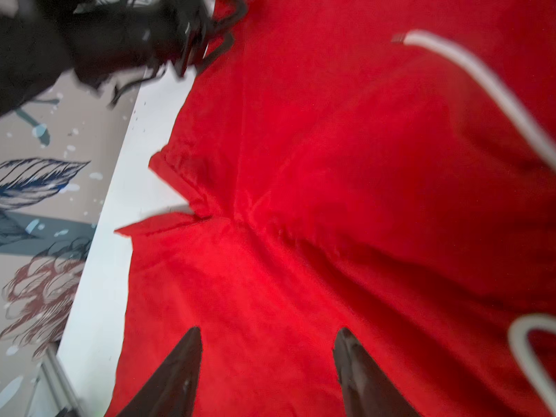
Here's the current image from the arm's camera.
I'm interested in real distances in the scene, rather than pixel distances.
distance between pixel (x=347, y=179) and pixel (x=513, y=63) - 0.14 m
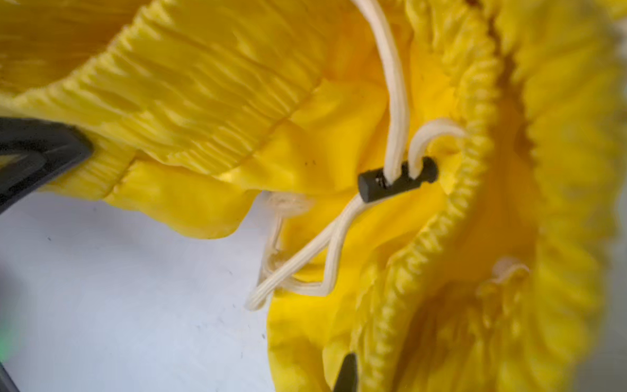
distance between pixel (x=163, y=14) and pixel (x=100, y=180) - 0.09 m
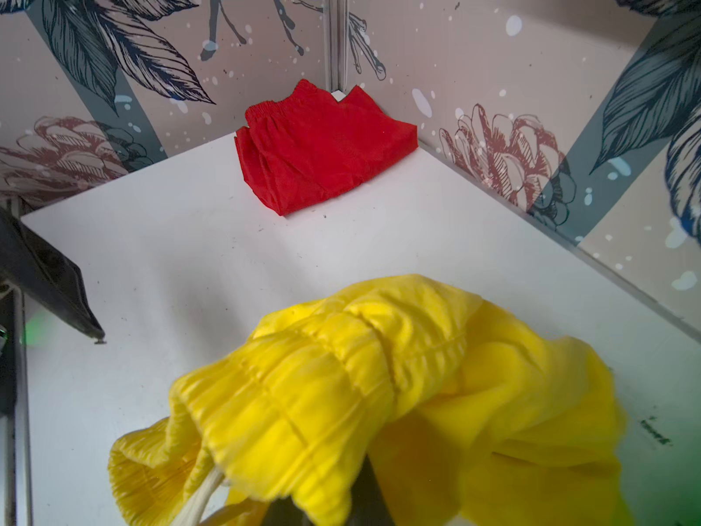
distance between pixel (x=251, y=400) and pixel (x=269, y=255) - 0.39 m
